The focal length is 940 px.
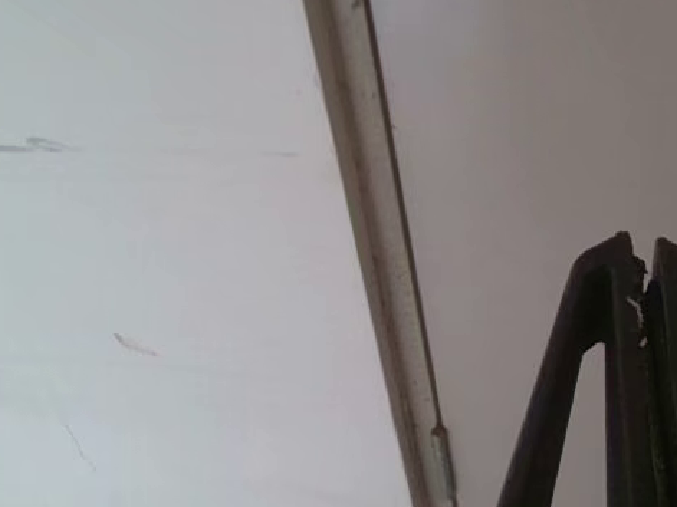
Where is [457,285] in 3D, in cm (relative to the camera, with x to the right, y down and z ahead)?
(10.0, 2.6, 78.5)

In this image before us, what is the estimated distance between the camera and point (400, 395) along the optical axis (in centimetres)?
87.1

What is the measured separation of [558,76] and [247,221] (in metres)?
0.267

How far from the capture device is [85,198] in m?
0.789

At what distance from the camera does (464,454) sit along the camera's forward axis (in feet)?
3.016

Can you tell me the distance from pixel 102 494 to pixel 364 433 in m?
0.327

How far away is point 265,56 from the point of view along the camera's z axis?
2.179ft

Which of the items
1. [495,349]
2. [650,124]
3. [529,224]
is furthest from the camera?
[495,349]

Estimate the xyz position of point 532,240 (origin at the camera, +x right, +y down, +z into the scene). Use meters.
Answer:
(0.153, -0.011, 0.733)

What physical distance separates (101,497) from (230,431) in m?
0.213

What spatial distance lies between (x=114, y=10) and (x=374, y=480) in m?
0.492

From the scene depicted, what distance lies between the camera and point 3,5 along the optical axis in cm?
69.7

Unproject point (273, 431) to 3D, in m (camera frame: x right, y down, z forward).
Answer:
(-0.057, 0.169, 0.919)

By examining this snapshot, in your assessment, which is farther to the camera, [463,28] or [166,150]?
[166,150]

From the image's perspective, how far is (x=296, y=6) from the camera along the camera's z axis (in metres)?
0.634

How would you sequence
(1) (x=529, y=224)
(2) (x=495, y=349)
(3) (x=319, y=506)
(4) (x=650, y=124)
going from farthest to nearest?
1. (3) (x=319, y=506)
2. (2) (x=495, y=349)
3. (1) (x=529, y=224)
4. (4) (x=650, y=124)

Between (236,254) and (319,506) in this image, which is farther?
(319,506)

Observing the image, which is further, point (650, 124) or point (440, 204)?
point (440, 204)

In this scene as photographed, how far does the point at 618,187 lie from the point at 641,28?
0.127 meters

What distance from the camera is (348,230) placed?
73.9 centimetres

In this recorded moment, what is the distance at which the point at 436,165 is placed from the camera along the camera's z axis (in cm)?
71.6

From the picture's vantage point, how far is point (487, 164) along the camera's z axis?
2.305 ft

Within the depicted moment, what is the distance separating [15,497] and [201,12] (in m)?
0.663
